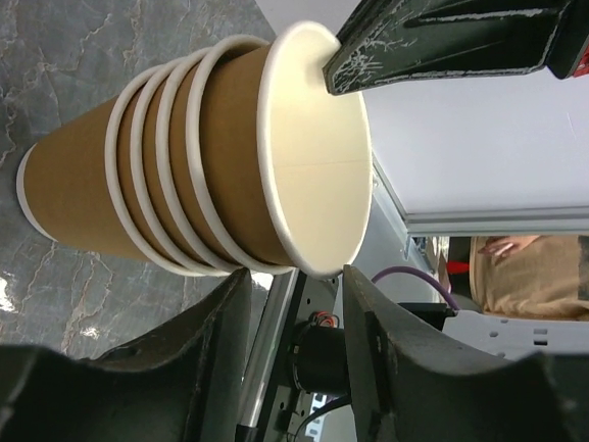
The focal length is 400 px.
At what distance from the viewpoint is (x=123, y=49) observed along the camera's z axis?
0.25 meters

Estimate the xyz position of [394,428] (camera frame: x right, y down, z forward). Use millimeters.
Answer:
(16, 34, 64)

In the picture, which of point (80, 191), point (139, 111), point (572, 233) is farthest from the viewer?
point (572, 233)

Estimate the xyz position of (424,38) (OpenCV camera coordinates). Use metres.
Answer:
(0.048, -0.067, 0.147)

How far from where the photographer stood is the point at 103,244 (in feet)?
0.56

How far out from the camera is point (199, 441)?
7.2 cm

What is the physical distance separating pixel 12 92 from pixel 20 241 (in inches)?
2.87

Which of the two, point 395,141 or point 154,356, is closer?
point 154,356

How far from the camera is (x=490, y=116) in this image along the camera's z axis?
470mm

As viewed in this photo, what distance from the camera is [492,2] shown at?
138mm

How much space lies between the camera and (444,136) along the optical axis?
519mm

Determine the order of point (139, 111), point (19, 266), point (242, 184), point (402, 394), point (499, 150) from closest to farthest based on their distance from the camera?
point (402, 394)
point (242, 184)
point (139, 111)
point (19, 266)
point (499, 150)

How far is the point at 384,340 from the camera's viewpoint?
0.266ft

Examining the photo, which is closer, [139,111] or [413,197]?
[139,111]

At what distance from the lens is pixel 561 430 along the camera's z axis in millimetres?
30

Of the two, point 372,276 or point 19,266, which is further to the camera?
point 372,276

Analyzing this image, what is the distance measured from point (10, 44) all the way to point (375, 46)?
6.98 inches

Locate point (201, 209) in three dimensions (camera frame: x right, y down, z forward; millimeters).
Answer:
(-28, -3, 121)

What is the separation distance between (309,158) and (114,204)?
0.08 metres

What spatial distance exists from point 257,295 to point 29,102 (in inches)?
8.64

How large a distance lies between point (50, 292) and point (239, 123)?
0.16m

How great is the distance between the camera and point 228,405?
0.10m

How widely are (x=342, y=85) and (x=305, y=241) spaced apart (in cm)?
6.3
